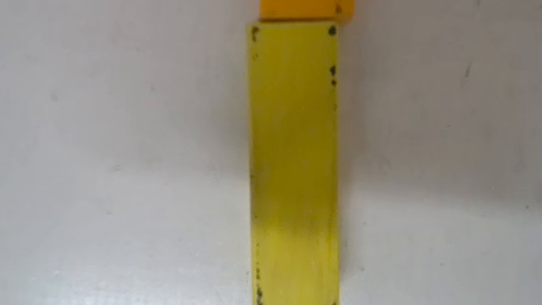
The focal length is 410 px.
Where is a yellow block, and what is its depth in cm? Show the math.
Position in the image: (292, 50)
Edges: (251, 168), (337, 168)
Size in pixels = 337 - 251 = 86 px
Physical size ≈ 2.5 cm
Depth = focal length × physical size / size in pixels = 410 × 2.5 / 86 = 11.9 cm
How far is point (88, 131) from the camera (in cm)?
14.3
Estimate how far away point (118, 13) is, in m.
0.138
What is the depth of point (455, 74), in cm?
13.6
